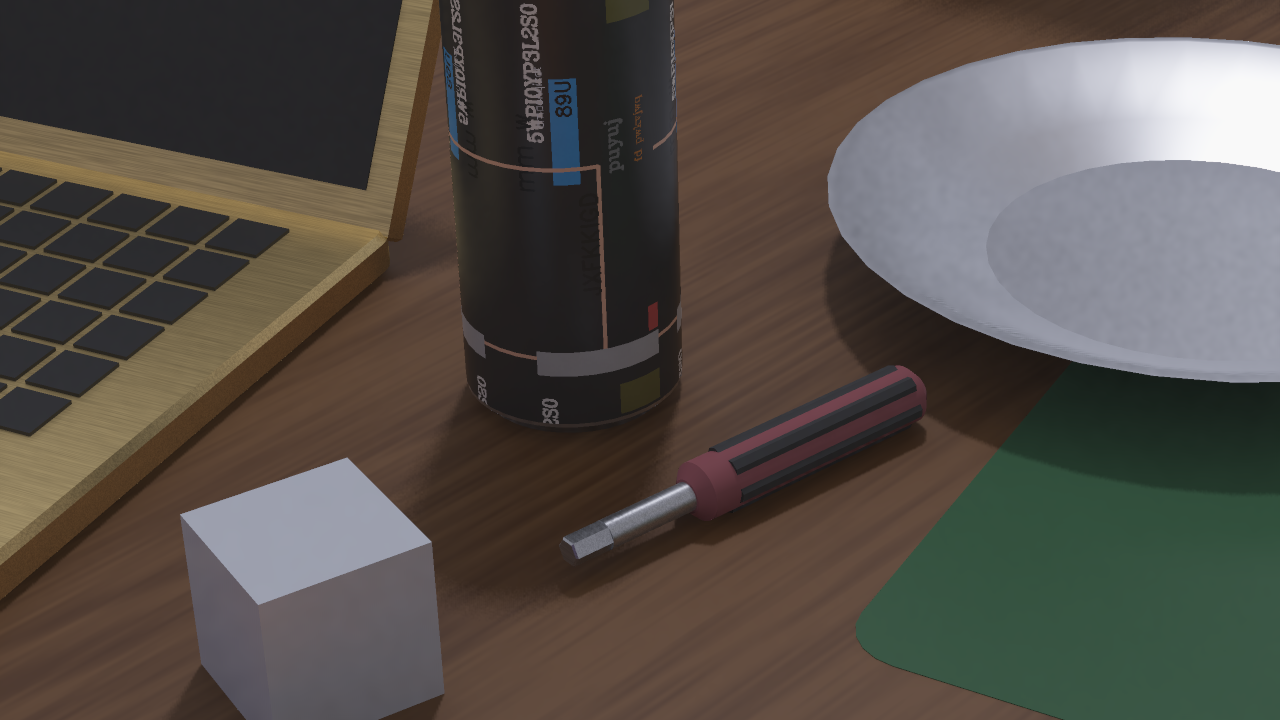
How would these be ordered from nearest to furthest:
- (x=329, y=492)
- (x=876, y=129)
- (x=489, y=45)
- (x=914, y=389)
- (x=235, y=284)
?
(x=329, y=492), (x=489, y=45), (x=914, y=389), (x=235, y=284), (x=876, y=129)

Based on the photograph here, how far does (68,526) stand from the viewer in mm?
579

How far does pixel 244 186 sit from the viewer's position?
2.304 feet

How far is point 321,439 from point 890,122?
0.192 metres

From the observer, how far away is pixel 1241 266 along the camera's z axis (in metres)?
0.671

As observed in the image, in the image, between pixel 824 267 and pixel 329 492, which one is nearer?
pixel 329 492

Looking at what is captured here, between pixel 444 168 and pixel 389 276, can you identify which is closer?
pixel 389 276

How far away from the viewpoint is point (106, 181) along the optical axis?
2.347ft

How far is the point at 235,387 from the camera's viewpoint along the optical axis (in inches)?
24.84

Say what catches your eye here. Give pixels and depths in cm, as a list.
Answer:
- screwdriver (766, 458): 58.2 cm

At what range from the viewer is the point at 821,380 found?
2.085 ft

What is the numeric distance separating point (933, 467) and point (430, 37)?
0.185 meters

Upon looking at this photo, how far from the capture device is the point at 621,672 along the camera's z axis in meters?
0.537

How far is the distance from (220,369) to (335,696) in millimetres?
134

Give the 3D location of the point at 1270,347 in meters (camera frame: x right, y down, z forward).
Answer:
(0.155, -0.003, 0.635)

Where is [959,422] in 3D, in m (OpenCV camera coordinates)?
(0.076, 0.015, 0.617)

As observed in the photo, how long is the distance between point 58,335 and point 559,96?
0.154 m

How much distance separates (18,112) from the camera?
2.401 ft
